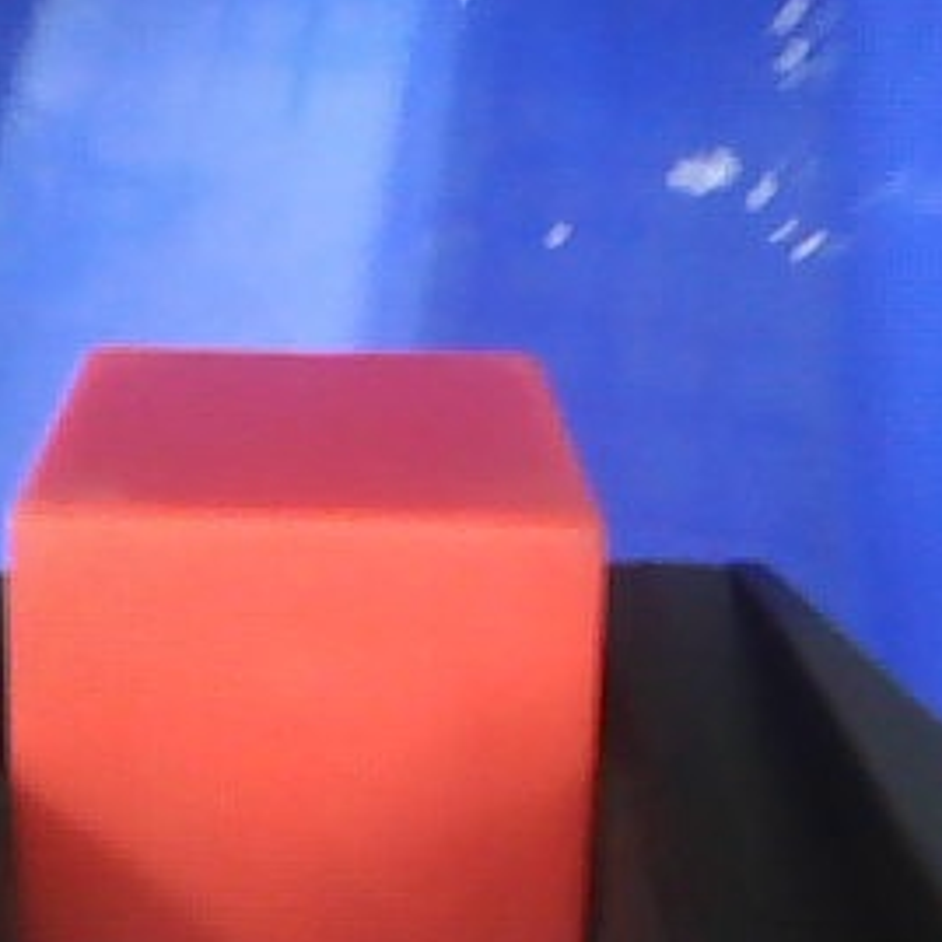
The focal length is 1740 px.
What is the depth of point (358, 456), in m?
0.104
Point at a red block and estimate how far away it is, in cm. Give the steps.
Pixel: (306, 702)
Opposite edges: (9, 697), (601, 708)
Size in pixels = √((601 − 9)² + (708 − 697)²) = 592 px
Physical size ≈ 3.4 cm
Depth = focal length × physical size ÷ size in pixels = 1740 × 3.4 ÷ 592 = 10.0 cm
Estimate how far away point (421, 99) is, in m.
0.529
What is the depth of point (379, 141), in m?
0.518
